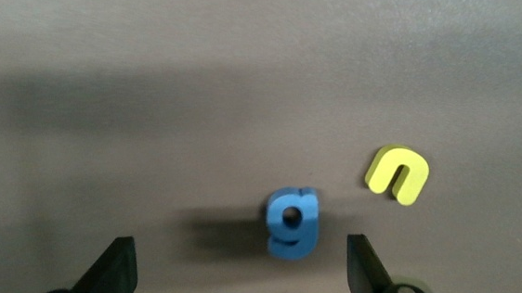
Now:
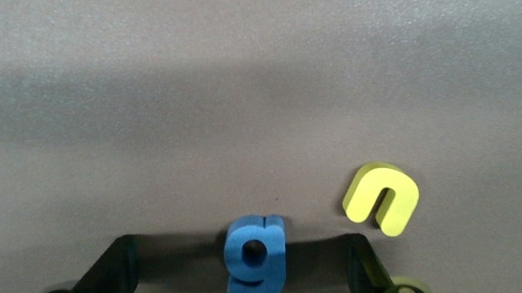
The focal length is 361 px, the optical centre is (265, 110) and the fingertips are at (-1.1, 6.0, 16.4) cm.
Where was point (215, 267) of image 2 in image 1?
[256, 229]
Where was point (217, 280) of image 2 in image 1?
[258, 240]
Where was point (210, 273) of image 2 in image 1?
[251, 234]
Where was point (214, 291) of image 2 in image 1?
[252, 250]
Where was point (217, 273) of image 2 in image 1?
[258, 234]
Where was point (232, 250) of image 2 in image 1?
[274, 215]
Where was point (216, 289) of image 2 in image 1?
[256, 248]
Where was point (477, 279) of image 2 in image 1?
[477, 243]
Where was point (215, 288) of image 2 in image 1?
[254, 247]
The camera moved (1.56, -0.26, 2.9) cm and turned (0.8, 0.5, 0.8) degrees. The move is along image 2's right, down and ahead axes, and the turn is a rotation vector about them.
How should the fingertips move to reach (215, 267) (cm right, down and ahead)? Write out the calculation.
Match in image 1: (256, 229)
Lens distortion: small
With the camera's turn undone = (256, 229) rotated by (-0.8, -0.5, -0.8) degrees = (255, 235)
Shift in x = 255 - 215 = 40 px
Pixels from centre = 255 - 265 = -10 px
Depth = (focal length * move right - pixels from centre * move ahead) / shift = (361 * 1.56 - (-10) * 2.9) / 40 = (563.16 - (-29)) / 40 = 592.16 / 40 = 14.8 cm
Right of the camera = (x - centre x) * depth / focal length = (215 - 265) * 14.8 / 361 = -2.0 cm
Down from the camera = (y - centre y) * depth / focal length = (267 - 110) * 14.8 / 361 = 6.4 cm
From the fingertips = (right, down, depth) - fingertips = (-2.0, 6.4, 14.8) - (-1.1, 6.0, 16.4) = (-0.9, 0.4, -1.6) cm
Between the fingers? yes
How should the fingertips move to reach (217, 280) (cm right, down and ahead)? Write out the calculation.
Match in image 1: (258, 240)
Lens distortion: small
With the camera's turn undone = (258, 240) rotated by (-0.8, -0.5, -0.8) degrees = (257, 246)
Shift in x = 257 - 217 = 40 px
Pixels from centre = 257 - 265 = -8 px
Depth = (focal length * move right - pixels from centre * move ahead) / shift = (361 * 1.56 - (-8) * 2.9) / 40 = (563.16 - (-23.2)) / 40 = 586.36 / 40 = 14.7 cm
Right of the camera = (x - centre x) * depth / focal length = (217 - 265) * 14.7 / 361 = -2.0 cm
Down from the camera = (y - centre y) * depth / focal length = (280 - 110) * 14.7 / 361 = 6.9 cm
From the fingertips = (right, down, depth) - fingertips = (-2.0, 6.9, 14.7) - (-1.1, 6.0, 16.4) = (-0.9, 0.9, -1.7) cm
Between the fingers? yes
